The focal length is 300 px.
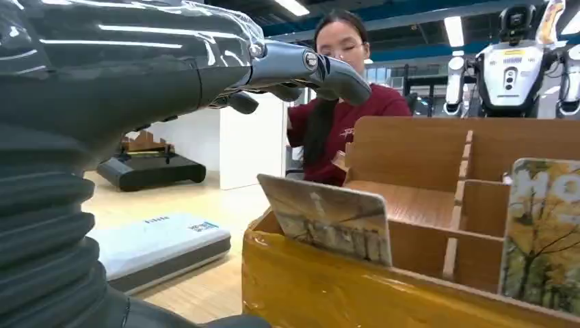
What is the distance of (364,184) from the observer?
26.4 cm

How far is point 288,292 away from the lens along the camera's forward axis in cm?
13.4

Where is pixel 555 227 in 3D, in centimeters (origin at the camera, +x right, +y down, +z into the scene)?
(10.3, 2.4, 11.4)

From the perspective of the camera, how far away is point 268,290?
0.140m

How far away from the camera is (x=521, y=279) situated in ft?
0.393

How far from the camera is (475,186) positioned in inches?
6.49

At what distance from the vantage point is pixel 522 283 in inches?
4.71

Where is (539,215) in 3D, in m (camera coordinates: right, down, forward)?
(0.099, 0.020, 0.116)

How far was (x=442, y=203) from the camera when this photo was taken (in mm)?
227

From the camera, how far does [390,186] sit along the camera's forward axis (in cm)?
25.9

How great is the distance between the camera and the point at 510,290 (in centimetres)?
12.2

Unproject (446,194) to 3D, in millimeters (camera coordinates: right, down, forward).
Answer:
(128, 23, 239)

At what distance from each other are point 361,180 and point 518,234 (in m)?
0.156

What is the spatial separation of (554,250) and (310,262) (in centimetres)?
9.5

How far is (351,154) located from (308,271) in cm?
16.4
